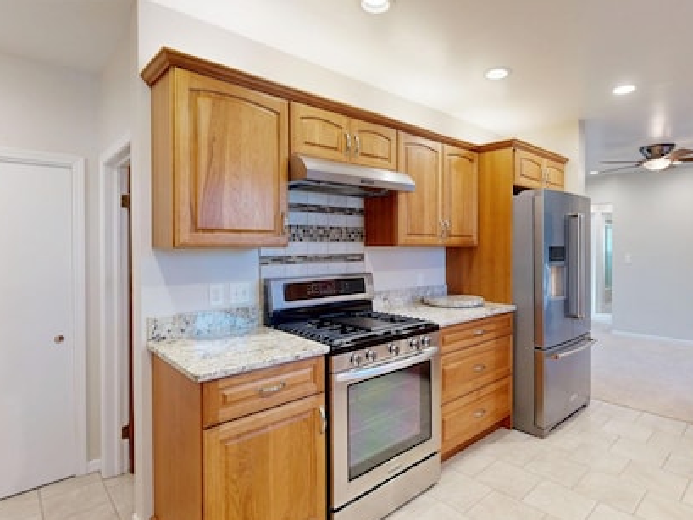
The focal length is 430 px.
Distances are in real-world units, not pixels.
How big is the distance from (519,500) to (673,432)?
1635 mm

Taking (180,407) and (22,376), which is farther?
(22,376)

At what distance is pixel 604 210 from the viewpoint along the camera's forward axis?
6.51 meters

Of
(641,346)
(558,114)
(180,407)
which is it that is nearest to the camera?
(180,407)

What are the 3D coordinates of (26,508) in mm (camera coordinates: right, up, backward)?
(-1717, -1349, -2552)

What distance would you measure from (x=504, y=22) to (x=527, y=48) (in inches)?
14.3

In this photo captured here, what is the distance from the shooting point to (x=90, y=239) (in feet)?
9.34

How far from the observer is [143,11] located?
6.88 feet

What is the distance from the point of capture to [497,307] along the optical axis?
306 centimetres

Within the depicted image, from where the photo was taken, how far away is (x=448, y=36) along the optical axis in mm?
2322

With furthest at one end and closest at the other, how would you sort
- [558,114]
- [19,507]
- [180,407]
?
1. [558,114]
2. [19,507]
3. [180,407]

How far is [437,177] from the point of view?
2982 mm

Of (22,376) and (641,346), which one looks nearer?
(22,376)

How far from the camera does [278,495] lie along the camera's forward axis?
1.86 m

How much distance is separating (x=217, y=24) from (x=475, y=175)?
203 centimetres

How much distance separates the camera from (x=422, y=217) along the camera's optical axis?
2.88 meters

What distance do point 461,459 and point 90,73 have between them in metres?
3.41

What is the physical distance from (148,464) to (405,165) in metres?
2.16

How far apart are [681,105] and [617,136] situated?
3.12 ft

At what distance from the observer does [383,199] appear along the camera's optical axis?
2.85 m

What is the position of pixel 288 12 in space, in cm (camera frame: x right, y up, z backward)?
(-28, 125, -217)

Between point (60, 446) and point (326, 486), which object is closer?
point (326, 486)

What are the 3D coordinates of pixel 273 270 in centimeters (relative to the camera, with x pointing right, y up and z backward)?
(-41, -6, -253)
